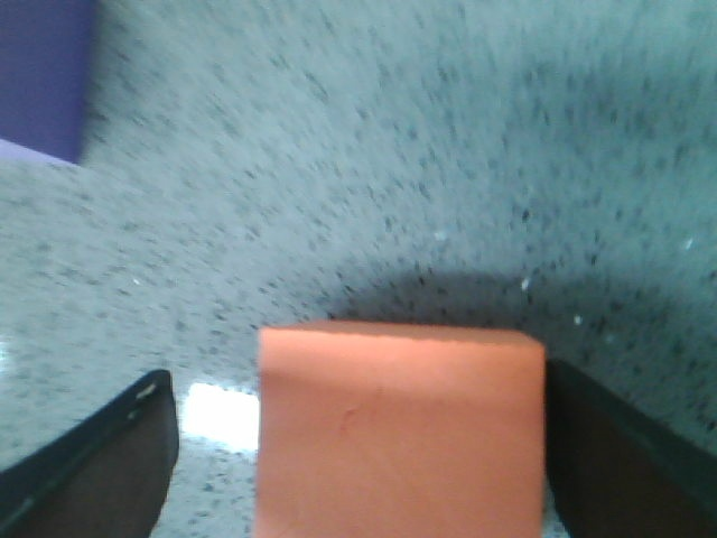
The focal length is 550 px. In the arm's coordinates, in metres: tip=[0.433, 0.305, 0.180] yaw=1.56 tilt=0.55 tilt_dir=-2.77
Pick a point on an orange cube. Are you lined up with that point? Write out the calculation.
Orange cube: at (400, 432)
Where the gripper would land: (369, 407)
Offset right in the picture ≈ 0.007 m
Offset up in the picture ≈ -0.005 m
Picture right, in the arm's axes = (cos(yaw), sin(yaw)) = (cos(1.56), sin(1.56)) = (0.011, 1.000)
Picture up, in the arm's axes = (-sin(yaw), cos(yaw)) = (-1.000, 0.011)
Move = offset right × picture right + offset up × picture up = 0.007 × (0.011, 1.000) + (-0.005) × (-1.000, 0.011) = (0.005, 0.007) m
Goal = tip + move = (0.433, 0.305) + (0.005, 0.007) = (0.438, 0.312) m
Distance to move = √(0.005² + 0.007²) = 0.009 m
Lined up (within 0.02 m)? 0.009 < 0.02, so yes
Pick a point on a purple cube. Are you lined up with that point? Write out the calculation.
Purple cube: at (46, 77)
Where the gripper would land: (369, 407)
Offset right in the picture ≈ -0.104 m
Offset up in the picture ≈ 0.097 m
Picture right, in the arm's axes = (cos(yaw), sin(yaw)) = (cos(1.56), sin(1.56)) = (0.011, 1.000)
Picture up, in the arm's axes = (-sin(yaw), cos(yaw)) = (-1.000, 0.011)
Move = offset right × picture right + offset up × picture up = -0.104 × (0.011, 1.000) + 0.097 × (-1.000, 0.011) = (-0.098, -0.103) m
Goal = tip + move = (0.433, 0.305) + (-0.098, -0.103) = (0.335, 0.202) m
Distance to move = √((-0.098)² + (-0.103)²) = 0.142 m
Lined up (within 0.02 m)? 0.142 ≥ 0.02, so no
